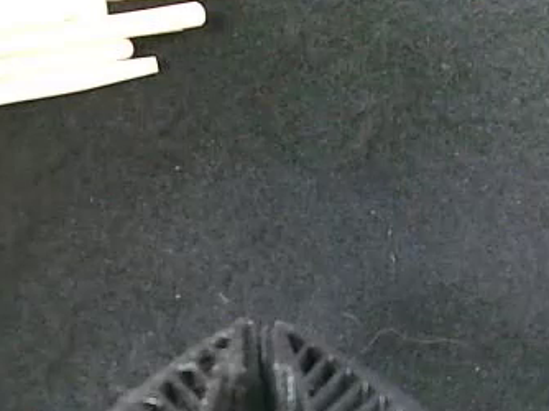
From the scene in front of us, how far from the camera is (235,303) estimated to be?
0.562 feet

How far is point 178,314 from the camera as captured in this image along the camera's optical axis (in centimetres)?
17.0

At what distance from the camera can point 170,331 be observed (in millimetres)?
169

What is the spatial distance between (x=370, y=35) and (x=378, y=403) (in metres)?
0.112

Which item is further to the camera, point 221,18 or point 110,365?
point 221,18

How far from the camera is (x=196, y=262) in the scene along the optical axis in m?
0.175

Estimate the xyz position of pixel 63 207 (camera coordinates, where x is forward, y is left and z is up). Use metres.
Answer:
(0.179, 0.049, -0.001)

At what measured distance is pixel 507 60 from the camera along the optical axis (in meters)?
0.192

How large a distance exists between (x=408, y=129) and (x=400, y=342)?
0.176 ft

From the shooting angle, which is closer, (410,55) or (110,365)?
(110,365)

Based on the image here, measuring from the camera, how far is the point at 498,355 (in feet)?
0.550

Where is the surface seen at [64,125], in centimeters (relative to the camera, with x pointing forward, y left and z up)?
(18.6, 5.0, 1.9)

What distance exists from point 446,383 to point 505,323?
0.020 meters

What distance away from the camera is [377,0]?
19.8 cm

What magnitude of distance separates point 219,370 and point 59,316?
0.209ft

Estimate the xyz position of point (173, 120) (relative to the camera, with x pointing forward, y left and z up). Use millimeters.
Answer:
(186, 25, 21)

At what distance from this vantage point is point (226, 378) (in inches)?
4.68

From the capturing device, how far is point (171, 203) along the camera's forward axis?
0.179m

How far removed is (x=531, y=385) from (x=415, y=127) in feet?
0.223

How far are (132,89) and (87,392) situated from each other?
0.074m
